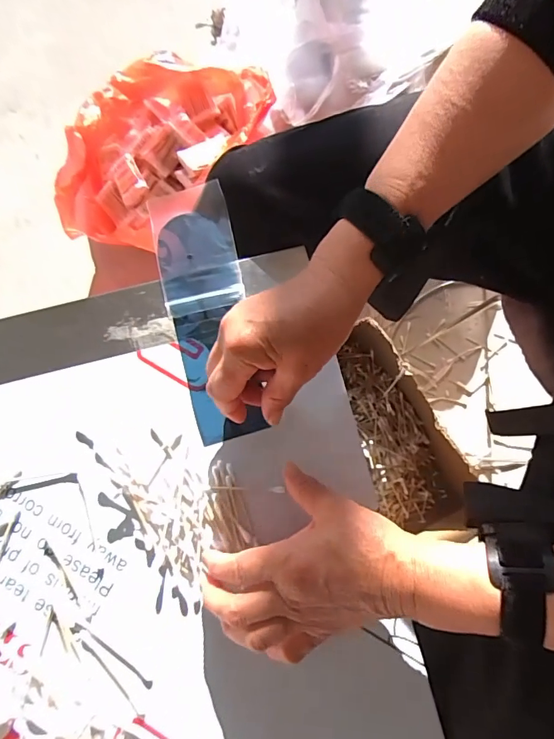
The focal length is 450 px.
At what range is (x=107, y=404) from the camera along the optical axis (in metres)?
0.365

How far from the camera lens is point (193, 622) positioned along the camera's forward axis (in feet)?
1.107

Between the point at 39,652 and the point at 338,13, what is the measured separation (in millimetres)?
904

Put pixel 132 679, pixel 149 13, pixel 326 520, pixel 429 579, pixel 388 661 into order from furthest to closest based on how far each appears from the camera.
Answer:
pixel 149 13, pixel 388 661, pixel 132 679, pixel 326 520, pixel 429 579

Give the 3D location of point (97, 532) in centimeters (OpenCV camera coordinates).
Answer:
(-14.1, 12.8, 35.0)

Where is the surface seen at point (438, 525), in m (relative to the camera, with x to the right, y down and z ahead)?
(0.252, 0.244, 0.697)

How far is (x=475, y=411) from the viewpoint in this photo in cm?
80.9

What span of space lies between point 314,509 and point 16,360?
267mm

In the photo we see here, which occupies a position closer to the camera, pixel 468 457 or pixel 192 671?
pixel 192 671

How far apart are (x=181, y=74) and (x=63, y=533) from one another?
2.432 ft

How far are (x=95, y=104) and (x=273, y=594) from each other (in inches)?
31.14

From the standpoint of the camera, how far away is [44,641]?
334 mm

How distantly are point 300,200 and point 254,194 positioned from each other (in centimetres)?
3.9

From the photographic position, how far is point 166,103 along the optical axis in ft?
2.584

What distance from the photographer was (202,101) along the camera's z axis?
0.788 metres

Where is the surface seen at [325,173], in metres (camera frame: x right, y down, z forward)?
(0.040, -0.159, 0.362)

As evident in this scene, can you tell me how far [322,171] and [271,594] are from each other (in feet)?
1.043

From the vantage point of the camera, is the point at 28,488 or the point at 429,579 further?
the point at 28,488

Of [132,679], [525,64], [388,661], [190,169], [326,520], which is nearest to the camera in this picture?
[525,64]

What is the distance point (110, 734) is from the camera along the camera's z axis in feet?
1.051

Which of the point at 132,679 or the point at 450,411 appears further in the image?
the point at 450,411

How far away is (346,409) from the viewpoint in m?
0.374

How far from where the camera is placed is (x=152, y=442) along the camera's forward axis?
14.15 inches
